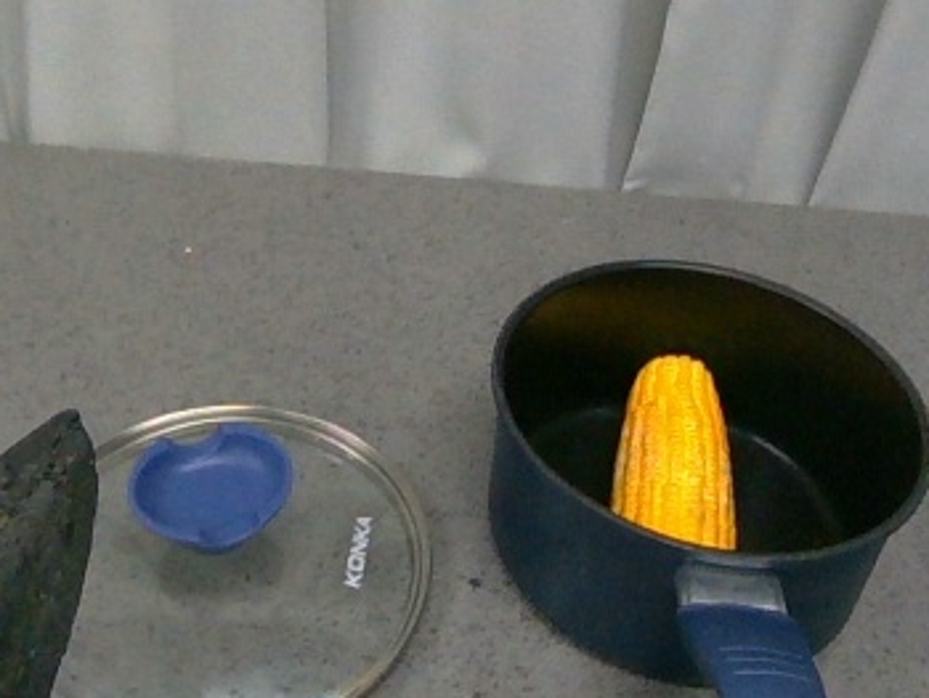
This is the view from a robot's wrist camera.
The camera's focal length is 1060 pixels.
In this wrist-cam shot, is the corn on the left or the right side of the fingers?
right
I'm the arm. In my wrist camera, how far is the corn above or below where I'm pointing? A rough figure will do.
down: 208 millimeters
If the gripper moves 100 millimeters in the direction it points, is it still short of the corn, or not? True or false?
true
